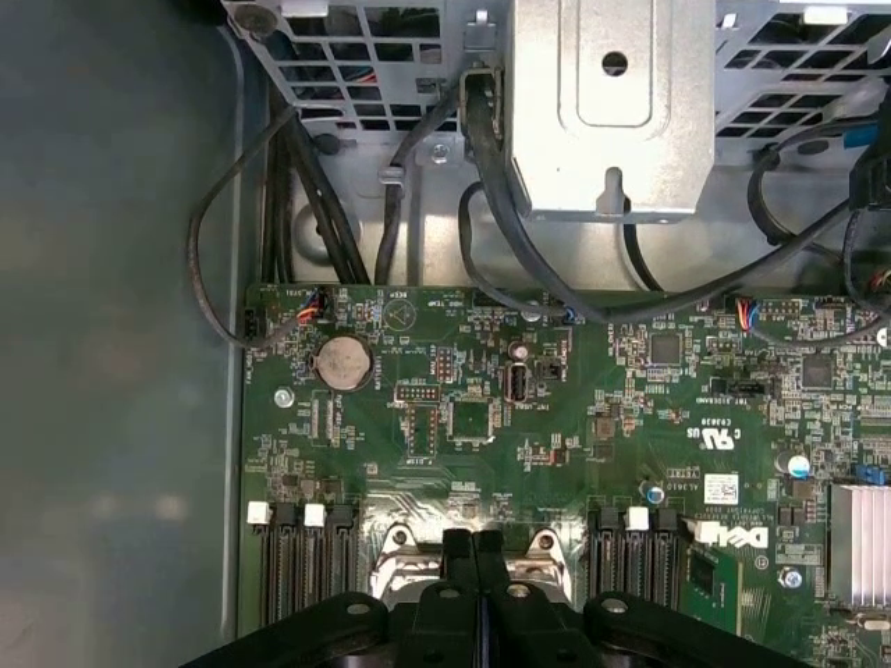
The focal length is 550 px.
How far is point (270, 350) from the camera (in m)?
0.214
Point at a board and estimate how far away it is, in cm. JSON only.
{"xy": [557, 419], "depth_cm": 21.0}
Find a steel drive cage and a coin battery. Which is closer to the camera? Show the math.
Steel drive cage: at (613, 105), depth ~ 13.1 cm
Coin battery: at (344, 362), depth ~ 20.7 cm
Compare the depths: 13.1 < 20.7
Closer to the camera: steel drive cage
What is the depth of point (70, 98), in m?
0.116
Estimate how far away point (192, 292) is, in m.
0.177
